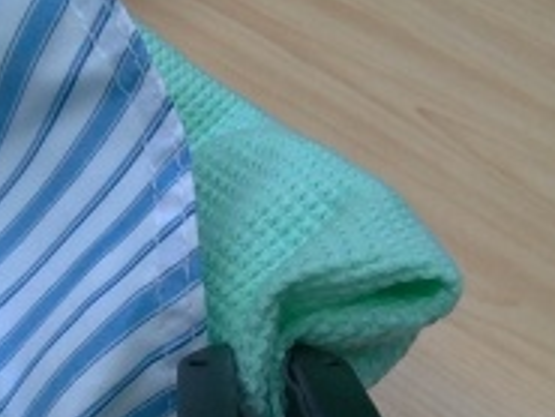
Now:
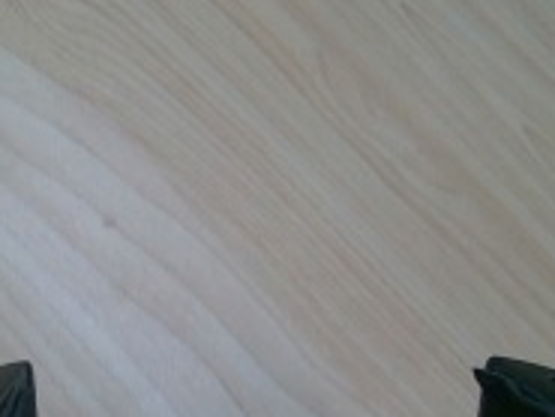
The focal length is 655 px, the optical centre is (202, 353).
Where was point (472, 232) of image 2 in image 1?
[545, 343]
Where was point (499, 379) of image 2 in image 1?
on the gripper
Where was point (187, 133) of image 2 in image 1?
hidden
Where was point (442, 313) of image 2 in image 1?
out of view
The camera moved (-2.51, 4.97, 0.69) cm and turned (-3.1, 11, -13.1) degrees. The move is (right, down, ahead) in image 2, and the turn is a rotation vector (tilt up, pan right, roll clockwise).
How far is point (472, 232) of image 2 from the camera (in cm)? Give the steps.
Match in image 1: (545, 343)
Lens distortion: small
With the camera's turn undone = (545, 343) rotated by (3.1, -11, 13.1) degrees = (396, 368)
Disparity in y = 368 - 232 = 136 px
Pixels from centre = 368 - 353 = 15 px
Depth = (focal length * move down - pixels from centre * move ahead) / disparity = (655 * 4.97 - 15 * 0.69) / 136 = (3255.35 - 10.35) / 136 = 3245 / 136 = 23.9 cm
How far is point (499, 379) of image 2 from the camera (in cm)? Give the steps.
Match in image 1: it moves with the camera, so can't triangulate
Estimated depth: about 9.1 cm
